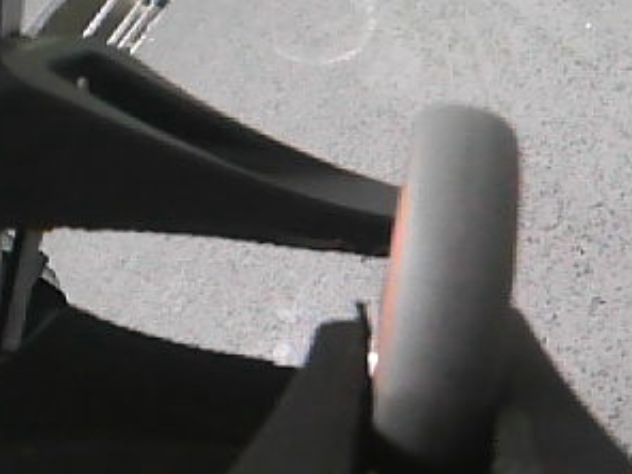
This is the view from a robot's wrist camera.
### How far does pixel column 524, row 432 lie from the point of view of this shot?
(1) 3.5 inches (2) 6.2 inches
1

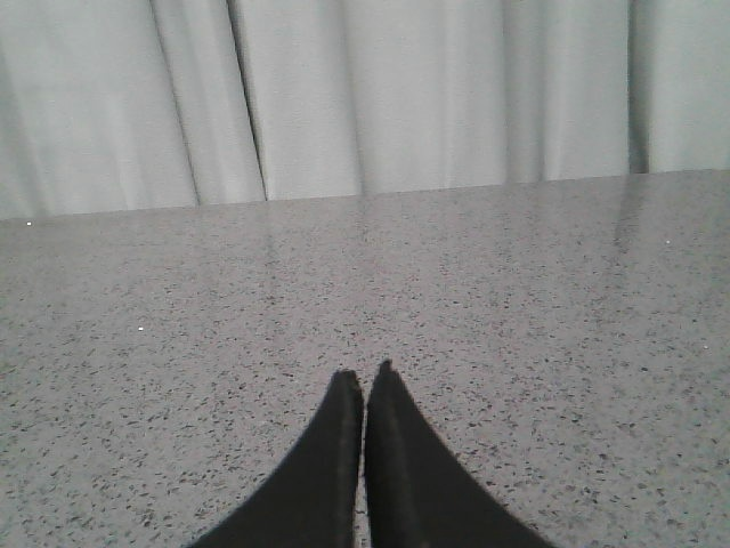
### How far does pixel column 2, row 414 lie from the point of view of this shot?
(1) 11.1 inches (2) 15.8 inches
1

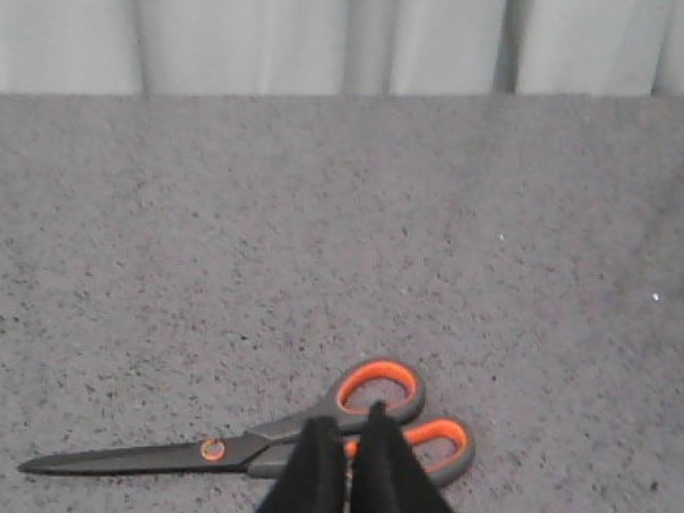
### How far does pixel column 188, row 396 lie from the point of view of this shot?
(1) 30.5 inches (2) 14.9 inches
2

